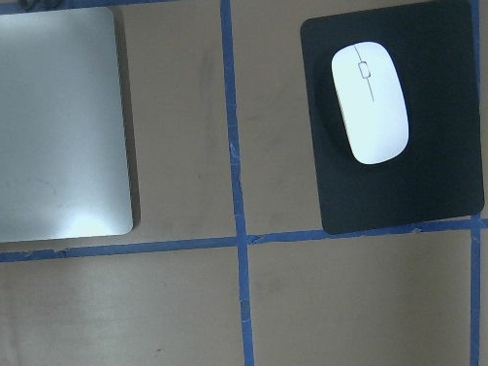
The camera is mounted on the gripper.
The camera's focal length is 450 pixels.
The mouse is approximately 0.059 meters in width.
The camera is separated from the notebook by 0.433 meters.
End to end, the mouse spans about 0.113 meters.
